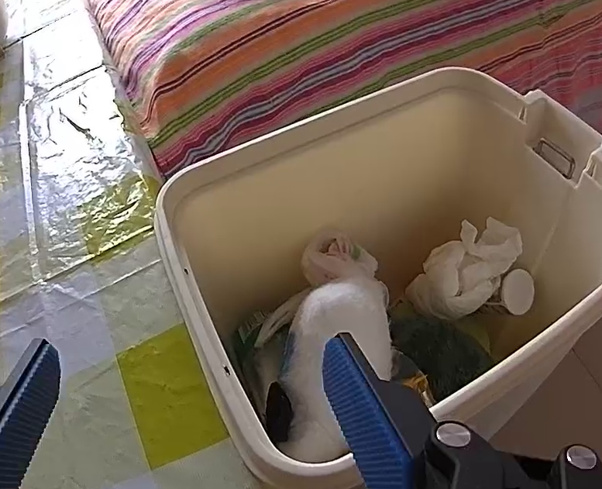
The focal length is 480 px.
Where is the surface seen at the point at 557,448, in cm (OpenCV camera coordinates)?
(34.9, 26.1, 51.7)

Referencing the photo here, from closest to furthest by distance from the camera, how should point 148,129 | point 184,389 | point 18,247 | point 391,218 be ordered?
point 184,389, point 18,247, point 391,218, point 148,129

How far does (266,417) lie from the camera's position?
0.224 meters

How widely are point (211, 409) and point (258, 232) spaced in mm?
126

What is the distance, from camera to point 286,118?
16.91 inches

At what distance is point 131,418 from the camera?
0.166 meters

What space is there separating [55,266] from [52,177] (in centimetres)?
8.7

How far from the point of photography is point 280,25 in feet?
1.261

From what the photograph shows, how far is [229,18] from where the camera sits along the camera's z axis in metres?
0.387

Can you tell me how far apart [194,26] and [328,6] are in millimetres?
124

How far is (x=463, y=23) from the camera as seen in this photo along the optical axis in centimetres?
46.0

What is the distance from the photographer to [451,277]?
0.285 m

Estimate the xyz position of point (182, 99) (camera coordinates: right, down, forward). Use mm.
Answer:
(-95, -120, 371)

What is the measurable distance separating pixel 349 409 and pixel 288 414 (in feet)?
0.409

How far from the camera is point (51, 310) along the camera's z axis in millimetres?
206

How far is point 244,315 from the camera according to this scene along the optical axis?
305mm

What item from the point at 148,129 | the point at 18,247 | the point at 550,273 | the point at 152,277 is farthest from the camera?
the point at 148,129

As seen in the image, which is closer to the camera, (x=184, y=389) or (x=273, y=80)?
(x=184, y=389)

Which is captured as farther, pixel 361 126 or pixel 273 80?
pixel 273 80

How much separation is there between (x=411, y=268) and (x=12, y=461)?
0.310 meters

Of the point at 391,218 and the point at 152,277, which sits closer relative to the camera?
the point at 152,277

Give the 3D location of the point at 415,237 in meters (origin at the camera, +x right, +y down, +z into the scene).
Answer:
(0.083, -0.004, 0.335)

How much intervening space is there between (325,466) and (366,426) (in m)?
0.057
